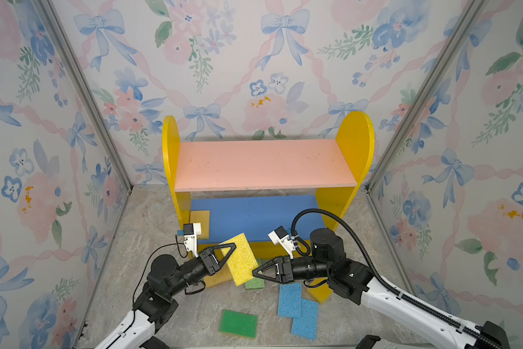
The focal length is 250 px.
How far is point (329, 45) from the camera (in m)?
0.812
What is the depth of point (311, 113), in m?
0.990
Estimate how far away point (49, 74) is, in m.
0.749
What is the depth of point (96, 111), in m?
0.944
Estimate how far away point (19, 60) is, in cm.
63.3
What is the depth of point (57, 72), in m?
0.782
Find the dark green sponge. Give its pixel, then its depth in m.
(240, 324), 0.821 m
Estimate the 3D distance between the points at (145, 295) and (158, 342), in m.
0.181
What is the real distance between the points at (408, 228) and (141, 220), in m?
1.103
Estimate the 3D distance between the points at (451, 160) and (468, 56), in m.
0.301
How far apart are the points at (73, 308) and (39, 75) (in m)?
0.721
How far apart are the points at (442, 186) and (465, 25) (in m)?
0.465
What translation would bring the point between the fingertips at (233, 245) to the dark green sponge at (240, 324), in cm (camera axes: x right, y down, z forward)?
2.2, 27.2, 13.4
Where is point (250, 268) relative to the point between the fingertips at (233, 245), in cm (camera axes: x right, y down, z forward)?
4.6, 5.7, -2.0
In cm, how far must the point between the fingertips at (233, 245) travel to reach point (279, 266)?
13.8
